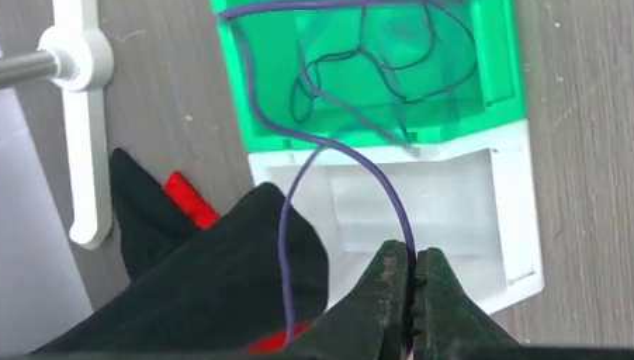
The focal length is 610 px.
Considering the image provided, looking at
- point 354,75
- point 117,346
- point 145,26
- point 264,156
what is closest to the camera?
point 117,346

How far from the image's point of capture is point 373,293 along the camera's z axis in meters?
0.106

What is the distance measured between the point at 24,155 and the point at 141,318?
1.537 feet

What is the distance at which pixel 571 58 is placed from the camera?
0.366 metres

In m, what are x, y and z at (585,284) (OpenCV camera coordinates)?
(0.192, 0.075, 0.411)

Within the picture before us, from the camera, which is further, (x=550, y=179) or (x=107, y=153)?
(x=107, y=153)

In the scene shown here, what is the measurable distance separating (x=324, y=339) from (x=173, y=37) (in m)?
0.476

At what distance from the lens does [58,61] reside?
542 millimetres

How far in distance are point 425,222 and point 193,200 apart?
22.3 centimetres

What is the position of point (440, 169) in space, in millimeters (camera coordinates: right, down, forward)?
(91, -8, 439)

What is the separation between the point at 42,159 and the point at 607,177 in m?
0.553

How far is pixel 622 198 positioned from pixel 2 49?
0.584 m

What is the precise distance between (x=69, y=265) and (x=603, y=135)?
58.1cm

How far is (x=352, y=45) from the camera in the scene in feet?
1.443

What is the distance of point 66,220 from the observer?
691 millimetres

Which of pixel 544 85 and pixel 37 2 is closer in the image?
pixel 544 85

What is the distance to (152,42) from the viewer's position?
21.28 inches

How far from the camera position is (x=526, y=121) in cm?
36.8

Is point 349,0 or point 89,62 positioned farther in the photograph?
point 89,62

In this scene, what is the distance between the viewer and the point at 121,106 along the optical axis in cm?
58.5

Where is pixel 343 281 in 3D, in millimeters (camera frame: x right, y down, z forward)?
(21, 76, 457)

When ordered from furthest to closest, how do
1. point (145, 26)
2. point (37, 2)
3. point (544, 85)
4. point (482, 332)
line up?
1. point (37, 2)
2. point (145, 26)
3. point (544, 85)
4. point (482, 332)

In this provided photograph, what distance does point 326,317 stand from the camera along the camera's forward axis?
97 millimetres
